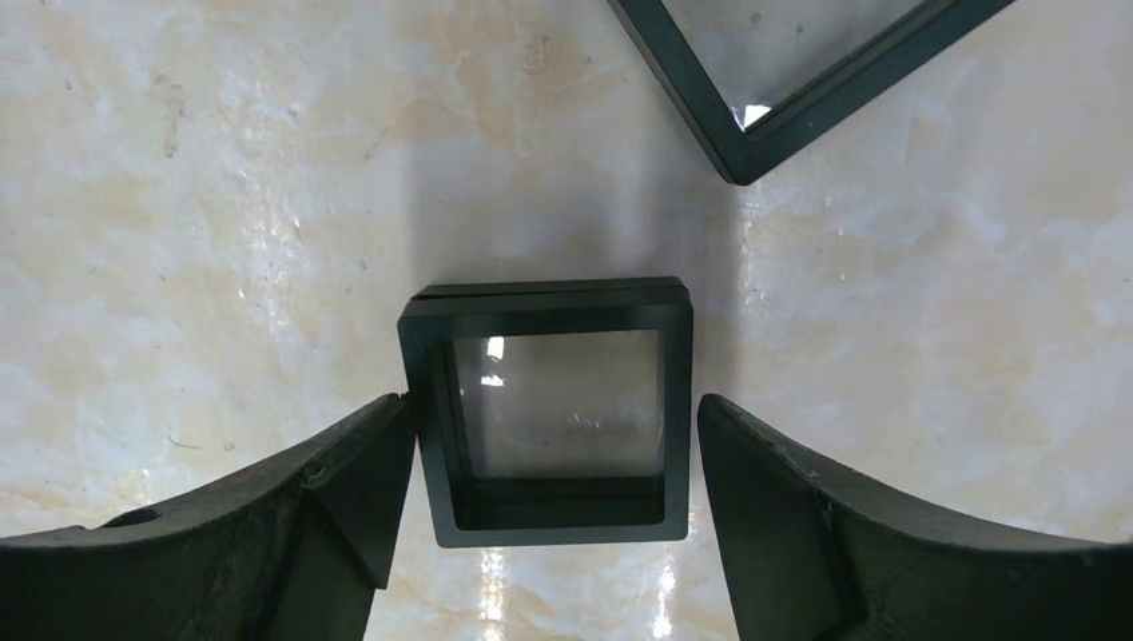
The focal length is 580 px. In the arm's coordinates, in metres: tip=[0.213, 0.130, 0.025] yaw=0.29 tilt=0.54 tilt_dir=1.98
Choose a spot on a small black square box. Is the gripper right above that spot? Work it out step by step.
Small black square box: pixel (556, 470)
Spot straight below the gripper: (555, 382)
Error right in the image ~ 0.000 m
Error up in the image ~ -0.029 m
Image right, in the arm's axes = (cos(yaw), sin(yaw)) = (cos(0.29), sin(0.29)) = (0.958, 0.286)
Image up, in the arm's axes = (-sin(yaw), cos(yaw)) = (-0.286, 0.958)
Move = error right * image right + error up * image up = 0.000 * (0.958, 0.286) + (-0.029) * (-0.286, 0.958) = (0.008, -0.028) m
New position = tip + move = (0.213, 0.130) + (0.008, -0.028) = (0.221, 0.102) m
Length of the move = sqrt(0.008**2 + (-0.028)**2) = 0.029 m
Lined up (within 0.02 m)? 0.029 >= 0.02, so no
